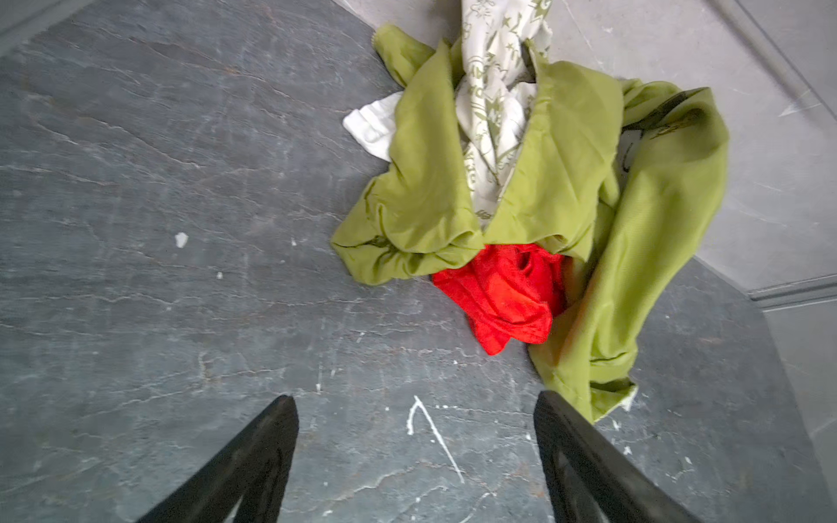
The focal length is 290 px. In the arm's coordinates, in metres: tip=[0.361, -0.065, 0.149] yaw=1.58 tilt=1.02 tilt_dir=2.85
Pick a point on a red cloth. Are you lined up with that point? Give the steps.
Red cloth: pixel (502, 294)
Going straight down, the gripper lands at: (329, 415)
Offset right in the picture ~ 0.120 m
Offset up in the picture ~ 0.083 m
Picture right, in the arm's axes = (cos(yaw), sin(yaw)) = (cos(1.58), sin(1.58)) = (-0.009, 1.000)
Picture up, in the arm's axes = (-sin(yaw), cos(yaw)) = (-1.000, -0.009)
Move = offset right * picture right + offset up * picture up = 0.120 * (-0.009, 1.000) + 0.083 * (-1.000, -0.009) = (-0.084, 0.119) m
Target = tip + move = (0.361, -0.065) + (-0.084, 0.119) = (0.277, 0.054) m
Length of the move = sqrt((-0.084)**2 + 0.119**2) = 0.146 m
Lined up (within 0.02 m)? 0.146 >= 0.02, so no
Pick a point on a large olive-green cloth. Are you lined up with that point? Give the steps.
Large olive-green cloth: pixel (543, 181)
Going straight down, the gripper lands at: (329, 415)
Offset right in the picture ~ 0.122 m
Offset up in the picture ~ 0.152 m
Picture right, in the arm's axes = (cos(yaw), sin(yaw)) = (cos(1.58), sin(1.58)) = (-0.009, 1.000)
Picture up, in the arm's axes = (-sin(yaw), cos(yaw)) = (-1.000, -0.009)
Move = offset right * picture right + offset up * picture up = 0.122 * (-0.009, 1.000) + 0.152 * (-1.000, -0.009) = (-0.153, 0.121) m
Target = tip + move = (0.361, -0.065) + (-0.153, 0.121) = (0.208, 0.056) m
Length of the move = sqrt((-0.153)**2 + 0.121**2) = 0.195 m
Lined up (within 0.02 m)? 0.195 >= 0.02, so no
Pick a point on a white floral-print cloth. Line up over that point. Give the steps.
White floral-print cloth: pixel (494, 103)
Going straight down, the gripper lands at: (329, 415)
Offset right in the picture ~ 0.093 m
Offset up in the picture ~ 0.231 m
Picture right, in the arm's axes = (cos(yaw), sin(yaw)) = (cos(1.58), sin(1.58)) = (-0.009, 1.000)
Picture up, in the arm's axes = (-sin(yaw), cos(yaw)) = (-1.000, -0.009)
Move = offset right * picture right + offset up * picture up = 0.093 * (-0.009, 1.000) + 0.231 * (-1.000, -0.009) = (-0.232, 0.091) m
Target = tip + move = (0.361, -0.065) + (-0.232, 0.091) = (0.129, 0.026) m
Length of the move = sqrt((-0.232)**2 + 0.091**2) = 0.249 m
Already lined up (within 0.02 m)? 0.249 >= 0.02, so no
